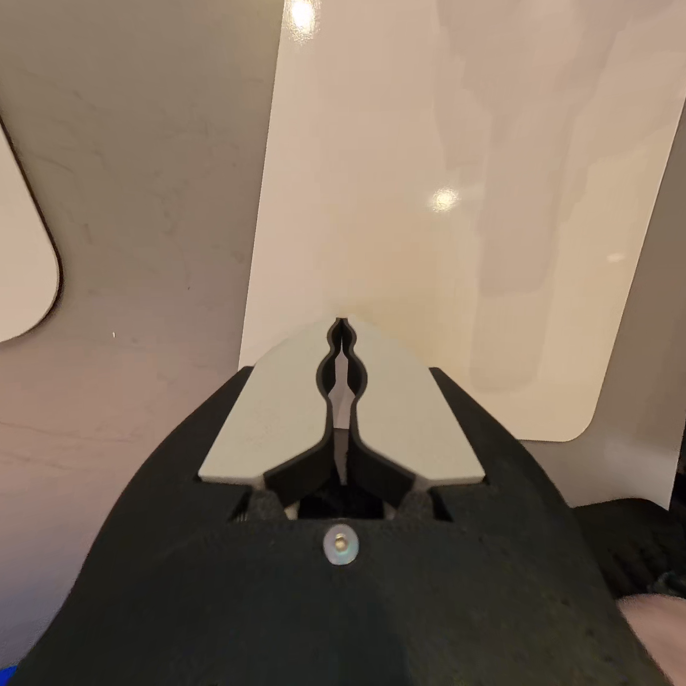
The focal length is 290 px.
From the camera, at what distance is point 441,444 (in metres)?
0.070

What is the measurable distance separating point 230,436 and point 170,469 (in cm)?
1.4

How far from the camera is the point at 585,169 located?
166 millimetres

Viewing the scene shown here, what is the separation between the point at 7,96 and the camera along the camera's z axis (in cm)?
10.5

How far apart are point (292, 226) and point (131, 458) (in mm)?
130

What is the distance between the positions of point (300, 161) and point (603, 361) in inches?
8.68

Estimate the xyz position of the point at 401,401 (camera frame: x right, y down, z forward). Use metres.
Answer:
(0.016, 0.016, 0.082)

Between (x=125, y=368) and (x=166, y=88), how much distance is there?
116mm

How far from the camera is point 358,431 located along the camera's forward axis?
7.3 centimetres

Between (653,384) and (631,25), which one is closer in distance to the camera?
(631,25)

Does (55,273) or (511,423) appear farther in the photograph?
(511,423)

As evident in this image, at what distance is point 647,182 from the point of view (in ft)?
0.584

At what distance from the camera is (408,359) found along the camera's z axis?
3.85 inches

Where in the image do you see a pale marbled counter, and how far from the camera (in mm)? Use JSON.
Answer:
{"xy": [124, 183], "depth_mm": 118}

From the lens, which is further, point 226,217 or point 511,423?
point 511,423

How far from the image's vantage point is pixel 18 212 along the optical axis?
10.9 centimetres

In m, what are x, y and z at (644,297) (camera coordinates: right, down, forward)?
(0.196, -0.029, 0.193)

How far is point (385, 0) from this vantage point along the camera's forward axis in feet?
0.422
